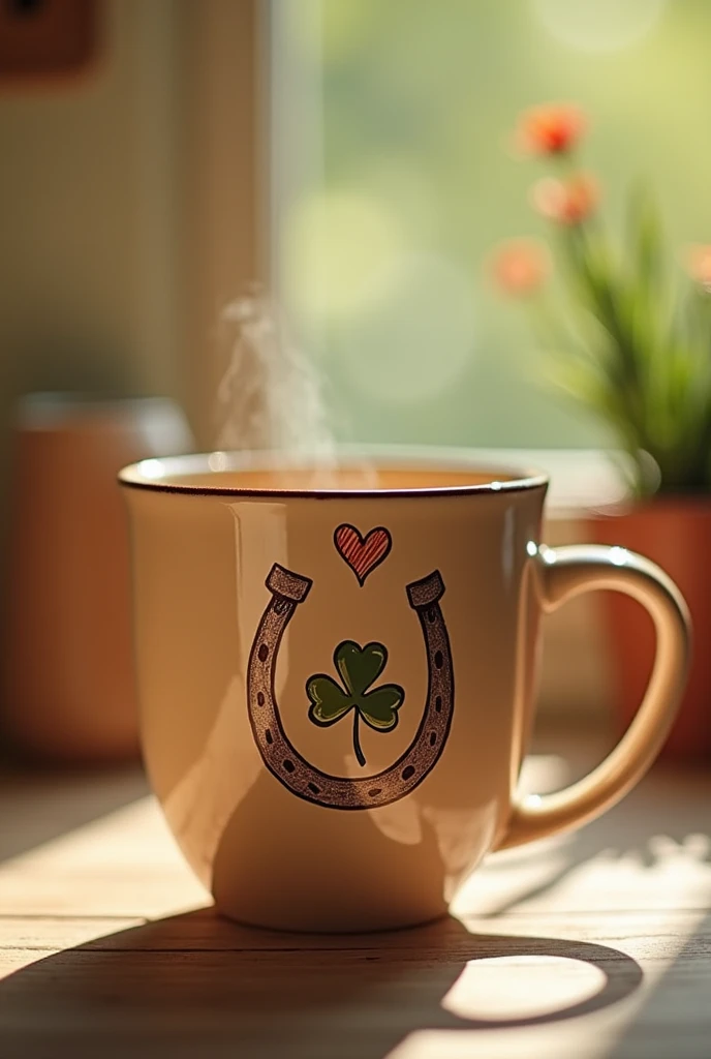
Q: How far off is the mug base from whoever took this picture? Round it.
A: 46 centimeters.
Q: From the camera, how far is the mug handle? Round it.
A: 48 centimeters.
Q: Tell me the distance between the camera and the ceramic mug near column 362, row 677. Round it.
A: 44 centimeters.
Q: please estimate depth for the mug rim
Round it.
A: 54 centimeters.
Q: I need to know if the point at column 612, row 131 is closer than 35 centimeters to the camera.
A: Nope.
